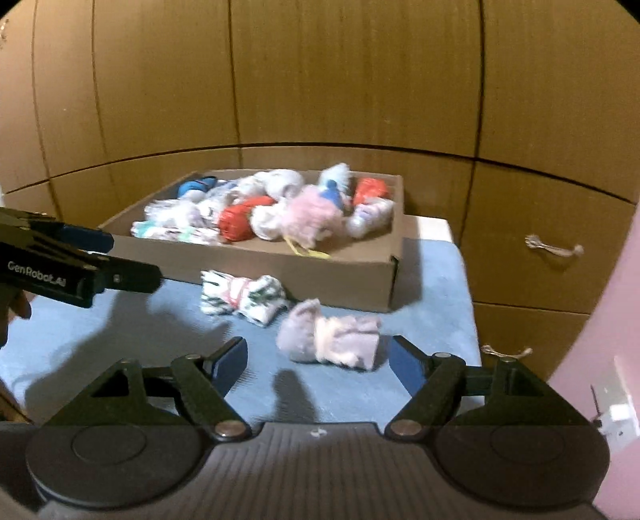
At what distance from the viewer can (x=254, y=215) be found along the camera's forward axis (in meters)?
0.305

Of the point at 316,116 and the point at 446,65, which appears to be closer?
the point at 446,65

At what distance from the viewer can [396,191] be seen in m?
0.334

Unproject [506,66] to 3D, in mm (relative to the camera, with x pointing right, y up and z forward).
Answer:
(232, 251, 251)

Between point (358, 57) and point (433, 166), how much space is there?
0.172 meters

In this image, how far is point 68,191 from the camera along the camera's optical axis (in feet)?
1.808

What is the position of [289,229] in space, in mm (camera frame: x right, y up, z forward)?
(-28, 37, 283)

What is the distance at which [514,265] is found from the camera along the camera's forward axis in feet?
1.313

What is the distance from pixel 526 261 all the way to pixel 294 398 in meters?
0.418

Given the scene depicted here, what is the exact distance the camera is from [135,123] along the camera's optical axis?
41.7 centimetres

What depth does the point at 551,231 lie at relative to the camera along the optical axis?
352 millimetres

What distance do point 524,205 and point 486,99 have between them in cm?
15.8

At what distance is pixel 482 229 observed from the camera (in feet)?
1.268

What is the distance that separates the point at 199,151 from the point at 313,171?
7.59 inches

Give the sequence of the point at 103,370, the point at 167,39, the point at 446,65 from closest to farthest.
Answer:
the point at 103,370, the point at 446,65, the point at 167,39

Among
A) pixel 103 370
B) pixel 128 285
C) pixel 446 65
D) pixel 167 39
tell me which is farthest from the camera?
pixel 167 39

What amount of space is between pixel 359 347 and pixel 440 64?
0.337m

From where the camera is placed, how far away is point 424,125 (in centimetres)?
33.2

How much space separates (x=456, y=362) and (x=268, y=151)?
1.281 ft

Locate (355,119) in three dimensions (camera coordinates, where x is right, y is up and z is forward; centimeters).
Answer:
(4.6, 19.2, 35.0)

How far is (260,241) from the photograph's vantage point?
1.025 feet

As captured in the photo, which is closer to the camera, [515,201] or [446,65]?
[446,65]

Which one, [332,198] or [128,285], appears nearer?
[128,285]
